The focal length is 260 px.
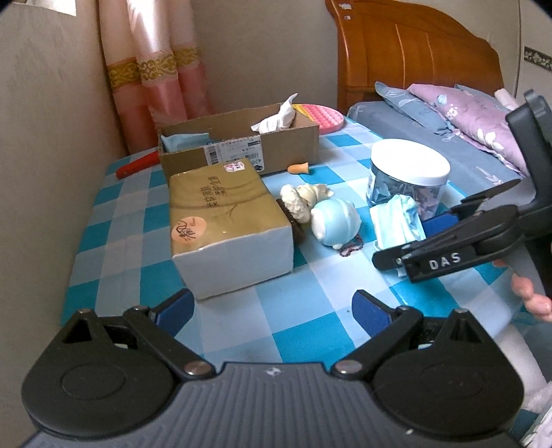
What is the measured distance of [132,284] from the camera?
23.3 centimetres

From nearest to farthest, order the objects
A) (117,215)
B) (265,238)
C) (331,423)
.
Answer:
(331,423) < (265,238) < (117,215)

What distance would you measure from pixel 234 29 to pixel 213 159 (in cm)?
98.4

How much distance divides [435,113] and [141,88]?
104.9cm

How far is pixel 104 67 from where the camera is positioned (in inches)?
17.32

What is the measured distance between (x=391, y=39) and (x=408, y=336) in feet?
4.726

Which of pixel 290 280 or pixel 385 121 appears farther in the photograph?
pixel 385 121

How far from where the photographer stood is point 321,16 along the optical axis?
909 millimetres

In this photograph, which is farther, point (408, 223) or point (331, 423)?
point (408, 223)

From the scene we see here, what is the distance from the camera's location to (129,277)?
0.241 m

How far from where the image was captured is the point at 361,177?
1.163ft

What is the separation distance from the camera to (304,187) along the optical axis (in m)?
0.284

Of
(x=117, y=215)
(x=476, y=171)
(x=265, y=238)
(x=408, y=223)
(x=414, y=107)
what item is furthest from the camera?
(x=414, y=107)

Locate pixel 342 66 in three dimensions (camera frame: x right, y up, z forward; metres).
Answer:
(0.326, 0.779, 1.002)

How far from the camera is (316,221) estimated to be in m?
0.239

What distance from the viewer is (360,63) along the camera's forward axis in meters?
0.961

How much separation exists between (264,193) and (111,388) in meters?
0.198

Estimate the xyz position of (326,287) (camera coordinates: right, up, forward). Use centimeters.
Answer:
(4.8, -5.0, 22.0)

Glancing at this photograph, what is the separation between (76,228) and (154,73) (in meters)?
0.376

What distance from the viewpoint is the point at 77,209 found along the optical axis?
300 mm

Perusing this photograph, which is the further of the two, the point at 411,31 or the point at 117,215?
the point at 411,31

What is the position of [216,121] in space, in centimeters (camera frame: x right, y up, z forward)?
(-9.8, 19.0, 40.9)
